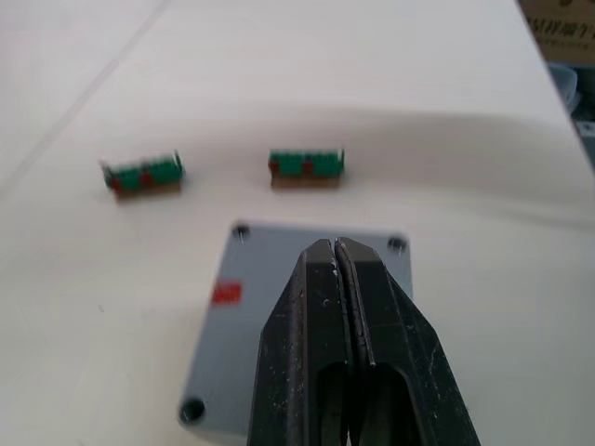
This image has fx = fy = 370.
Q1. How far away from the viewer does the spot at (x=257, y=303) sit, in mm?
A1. 126mm

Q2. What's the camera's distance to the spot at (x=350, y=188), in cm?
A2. 23.8cm

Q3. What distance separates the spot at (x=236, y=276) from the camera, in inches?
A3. 5.3in

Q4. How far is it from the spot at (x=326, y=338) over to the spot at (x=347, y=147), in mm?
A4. 219mm

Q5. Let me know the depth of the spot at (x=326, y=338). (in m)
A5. 0.060m

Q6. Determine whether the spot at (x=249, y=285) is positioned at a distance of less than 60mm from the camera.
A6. No

